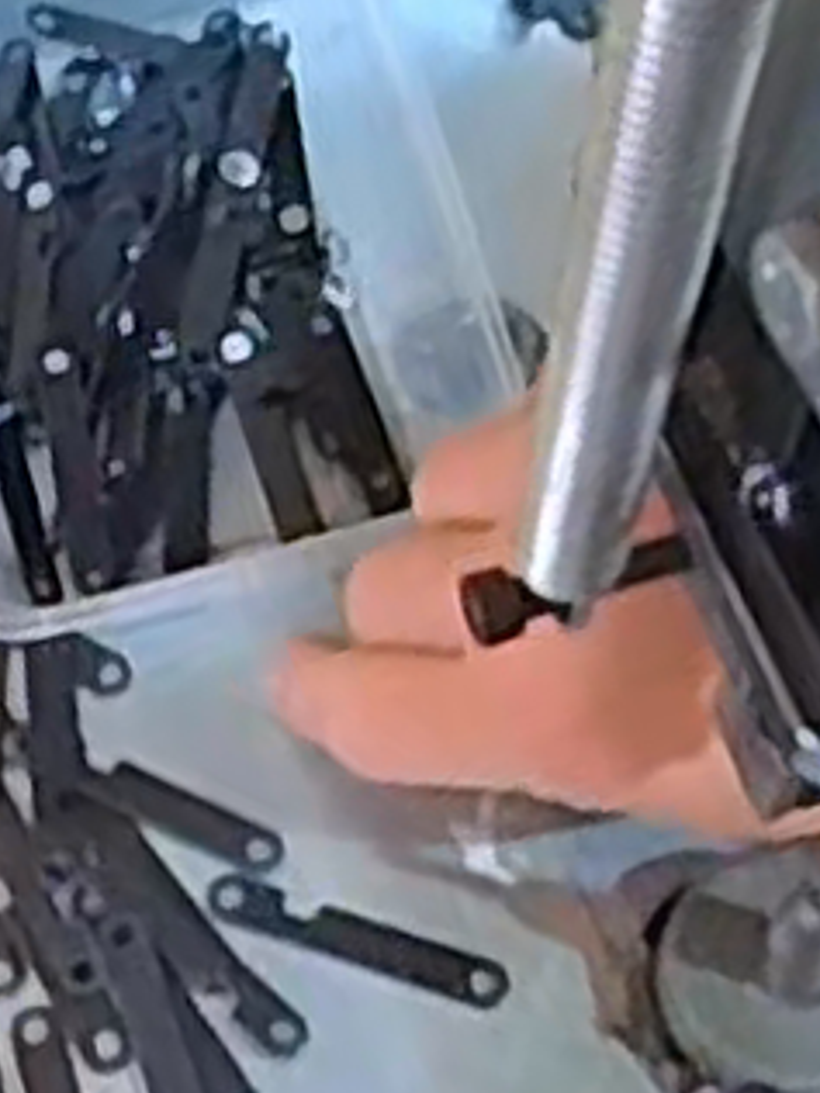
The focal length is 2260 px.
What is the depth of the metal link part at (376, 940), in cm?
38.1
